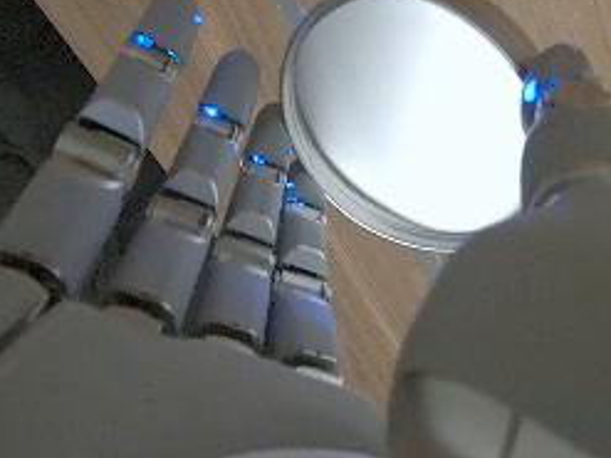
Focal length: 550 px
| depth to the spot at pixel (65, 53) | 584 millimetres |
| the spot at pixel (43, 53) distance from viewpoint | 570 millimetres |
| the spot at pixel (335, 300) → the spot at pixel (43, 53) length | 392 millimetres |
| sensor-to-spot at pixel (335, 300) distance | 620 millimetres |
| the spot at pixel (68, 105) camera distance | 588 millimetres |
